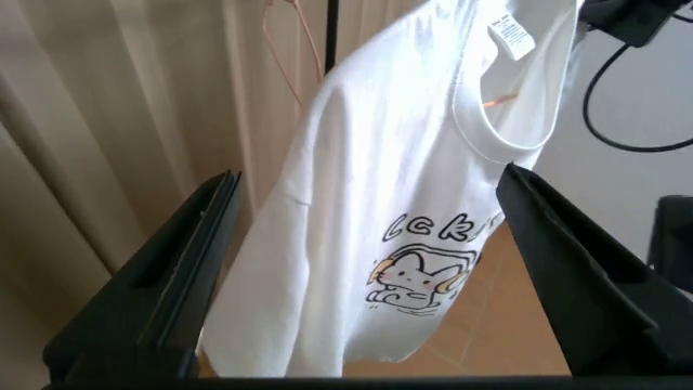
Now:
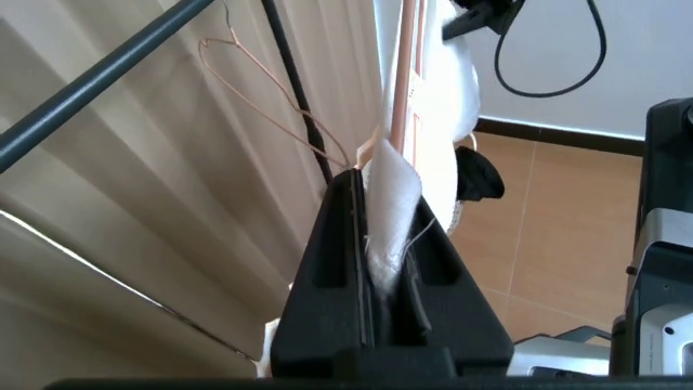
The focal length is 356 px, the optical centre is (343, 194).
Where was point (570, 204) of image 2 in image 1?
[528, 291]
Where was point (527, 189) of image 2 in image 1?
[492, 265]
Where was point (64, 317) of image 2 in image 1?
out of view
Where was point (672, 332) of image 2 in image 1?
out of view
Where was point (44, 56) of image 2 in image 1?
out of view
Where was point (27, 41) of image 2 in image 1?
out of view
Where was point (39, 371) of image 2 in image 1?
out of view
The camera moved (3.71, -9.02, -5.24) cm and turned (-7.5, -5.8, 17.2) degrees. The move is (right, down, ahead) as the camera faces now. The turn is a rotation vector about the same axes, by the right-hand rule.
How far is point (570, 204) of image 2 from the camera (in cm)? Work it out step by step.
Match in image 1: (528, 291)
Lens distortion: small
Without the rotation = (528, 291) rotated by (7.5, 5.8, -17.2) degrees = (587, 181)
Parallax in y = 181 - 204 = -23 px
Pixels from centre = 181 - 194 = -13 px
Depth = (focal length * move down - pixels from centre * move ahead) / parallax = (356 * (-9.02) - (-13) * (-5.24)) / (-23) = (-3211.12 - 68.12) / (-23) = -3279.24 / (-23) = 142.6 cm
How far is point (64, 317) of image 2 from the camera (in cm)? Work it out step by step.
Match in image 1: out of view, so can't triangulate
Depth by eye ~ 64.7 cm
